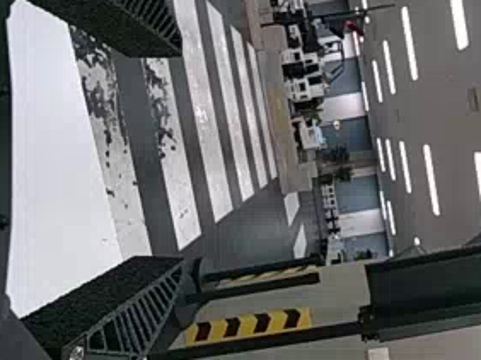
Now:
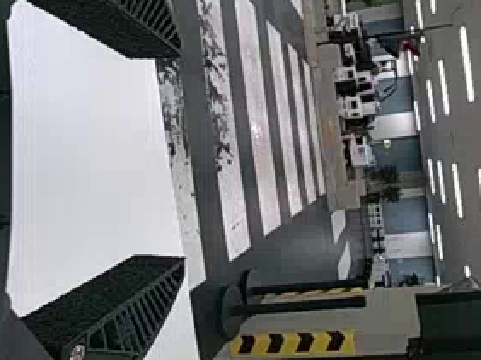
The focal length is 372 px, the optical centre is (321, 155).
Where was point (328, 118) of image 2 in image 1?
[276, 101]
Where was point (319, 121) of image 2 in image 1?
[267, 105]
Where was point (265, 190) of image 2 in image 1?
[213, 176]
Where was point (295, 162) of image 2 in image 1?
[244, 147]
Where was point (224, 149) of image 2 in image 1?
[166, 135]
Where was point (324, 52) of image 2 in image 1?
[269, 33]
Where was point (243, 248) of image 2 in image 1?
[193, 235]
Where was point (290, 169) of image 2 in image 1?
[239, 154]
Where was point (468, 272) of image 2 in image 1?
[417, 242]
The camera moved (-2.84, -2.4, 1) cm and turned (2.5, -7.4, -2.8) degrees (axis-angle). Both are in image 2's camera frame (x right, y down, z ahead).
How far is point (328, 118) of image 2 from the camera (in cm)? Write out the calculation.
In image 1: (276, 101)
Lens distortion: small
Without the rotation = (276, 101) rotated by (-2.5, 7.4, 2.8) degrees = (327, 117)
Parallax in x = 327 - 328 = -1 px, too small to triangulate
Estimated depth ≈ 717.9 cm
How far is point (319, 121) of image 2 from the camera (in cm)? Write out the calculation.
In image 1: (267, 105)
Lens distortion: small
Without the rotation = (267, 105) rotated by (-2.5, 7.4, 2.8) degrees = (318, 120)
Parallax in x = 318 - 319 = -1 px, too small to triangulate
Estimated depth ≈ 671.3 cm
